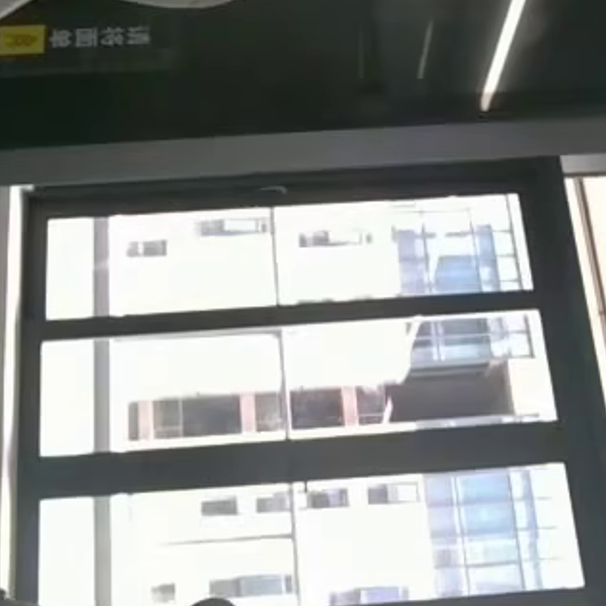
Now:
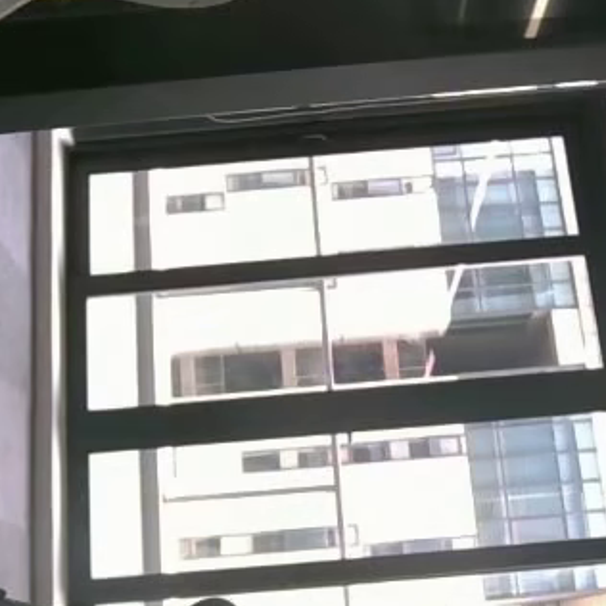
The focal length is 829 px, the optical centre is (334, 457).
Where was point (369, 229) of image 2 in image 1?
[329, 277]
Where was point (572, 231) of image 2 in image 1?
[527, 285]
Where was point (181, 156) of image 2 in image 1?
[141, 203]
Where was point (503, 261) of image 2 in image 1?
[460, 314]
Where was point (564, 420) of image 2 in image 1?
[520, 469]
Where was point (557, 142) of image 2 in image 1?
[512, 199]
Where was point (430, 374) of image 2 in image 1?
[388, 421]
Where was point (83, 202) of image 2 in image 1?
[41, 245]
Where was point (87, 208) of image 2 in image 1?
[45, 251]
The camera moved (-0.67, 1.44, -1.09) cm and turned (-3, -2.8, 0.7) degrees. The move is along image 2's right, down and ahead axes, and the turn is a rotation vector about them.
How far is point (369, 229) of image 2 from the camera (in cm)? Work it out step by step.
Match in image 1: (329, 277)
Lens distortion: small
With the camera's turn undone = (329, 277) rotated by (3, 2.8, -0.7) degrees = (367, 231)
Shift in x = 367 - 369 = -2 px, too small to triangulate
Estimated depth ~ 284.5 cm
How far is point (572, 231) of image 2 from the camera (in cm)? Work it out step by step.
Match in image 1: (527, 285)
Lens distortion: small
With the camera's turn undone = (527, 285) rotated by (3, 2.8, -0.7) degrees = (571, 234)
Shift in y = 234 - 231 = 3 px, too small to triangulate
Estimated depth ~ 280.4 cm
